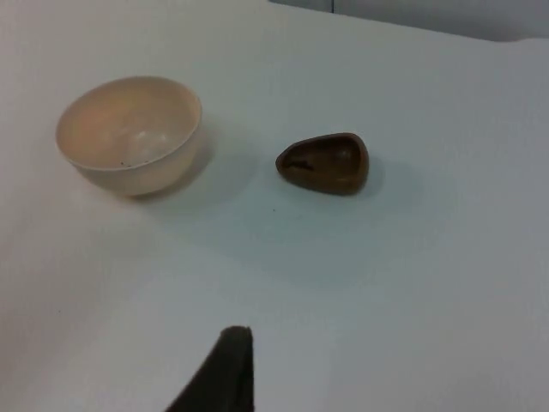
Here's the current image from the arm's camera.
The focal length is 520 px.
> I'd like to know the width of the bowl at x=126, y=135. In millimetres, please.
139
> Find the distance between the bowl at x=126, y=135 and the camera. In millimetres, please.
590
